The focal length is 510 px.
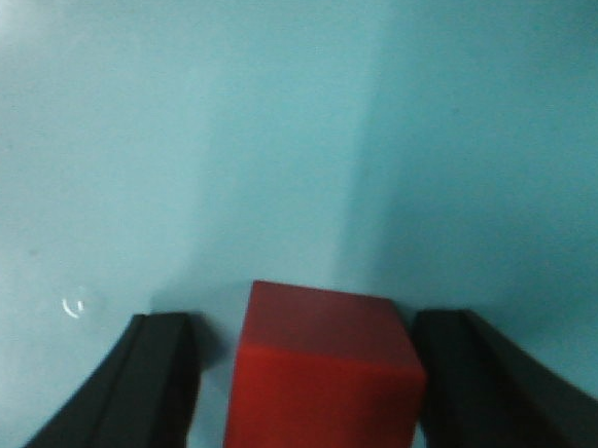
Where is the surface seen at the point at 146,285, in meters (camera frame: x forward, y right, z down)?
(0.138, -0.041, 0.016)

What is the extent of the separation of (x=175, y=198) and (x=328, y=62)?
2.06 inches

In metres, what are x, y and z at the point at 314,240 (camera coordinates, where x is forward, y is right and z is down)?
(0.135, 0.004, 0.004)

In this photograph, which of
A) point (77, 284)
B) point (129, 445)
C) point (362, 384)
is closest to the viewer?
point (129, 445)

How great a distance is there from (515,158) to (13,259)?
133 mm

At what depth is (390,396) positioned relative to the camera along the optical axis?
10.9 centimetres

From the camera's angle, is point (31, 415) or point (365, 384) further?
point (31, 415)

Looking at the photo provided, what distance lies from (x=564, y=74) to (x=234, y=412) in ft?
0.367

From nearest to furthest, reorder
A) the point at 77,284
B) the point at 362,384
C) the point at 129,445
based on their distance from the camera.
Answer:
1. the point at 129,445
2. the point at 362,384
3. the point at 77,284

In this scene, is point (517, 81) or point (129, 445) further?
point (517, 81)

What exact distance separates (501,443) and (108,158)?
0.107 m

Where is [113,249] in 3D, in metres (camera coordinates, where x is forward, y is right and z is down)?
(0.136, -0.049, 0.007)

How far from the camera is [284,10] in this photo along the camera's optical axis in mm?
122

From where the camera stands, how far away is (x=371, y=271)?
137 mm

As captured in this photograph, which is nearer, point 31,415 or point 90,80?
point 90,80

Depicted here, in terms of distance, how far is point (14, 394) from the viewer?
5.71 inches

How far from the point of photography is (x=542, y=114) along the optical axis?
128 mm

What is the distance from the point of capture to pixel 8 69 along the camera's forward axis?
0.125 m

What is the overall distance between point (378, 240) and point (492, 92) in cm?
4.7

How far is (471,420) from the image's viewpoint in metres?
0.090

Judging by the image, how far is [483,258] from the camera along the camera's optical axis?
0.446 feet

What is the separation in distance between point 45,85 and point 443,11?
0.325 ft

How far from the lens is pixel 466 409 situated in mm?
93
